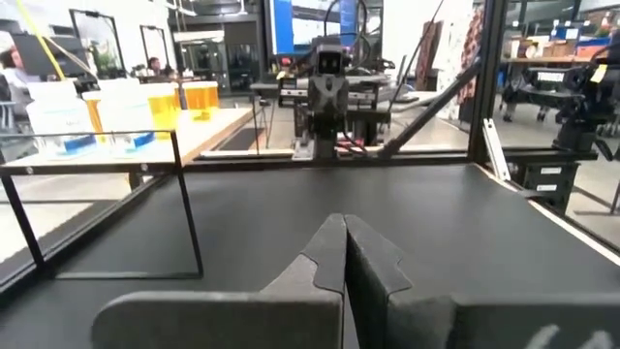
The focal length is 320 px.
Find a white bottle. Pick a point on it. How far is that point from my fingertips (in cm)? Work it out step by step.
Where the fingertips would meet: at (341, 232), depth: about 11.0 cm
White bottle: at (56, 111), depth: about 34.3 cm
Ahead = object depth - fingertip depth = 34.3 - 11.0 = 23.3 cm
Right of the fingertips: about -29.3 cm
Down from the fingertips: about -9.3 cm
Total distance = sqrt(ahead^2 + right^2 + down^2) = sqrt(23.3^2 + (-29.3)^2 + (-9.3)^2) = 38.6 cm
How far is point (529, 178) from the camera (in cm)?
75.7
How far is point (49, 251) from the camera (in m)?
0.417
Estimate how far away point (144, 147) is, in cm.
36.2
